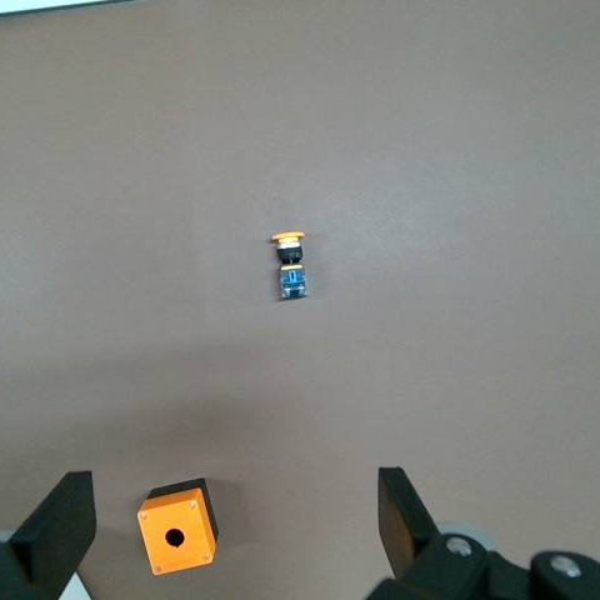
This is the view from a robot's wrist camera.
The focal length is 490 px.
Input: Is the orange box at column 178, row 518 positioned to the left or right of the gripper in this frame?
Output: Left.
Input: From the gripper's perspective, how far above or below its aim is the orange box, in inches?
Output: 9.1 inches down.
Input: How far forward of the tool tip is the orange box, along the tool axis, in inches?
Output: 14.3 inches.
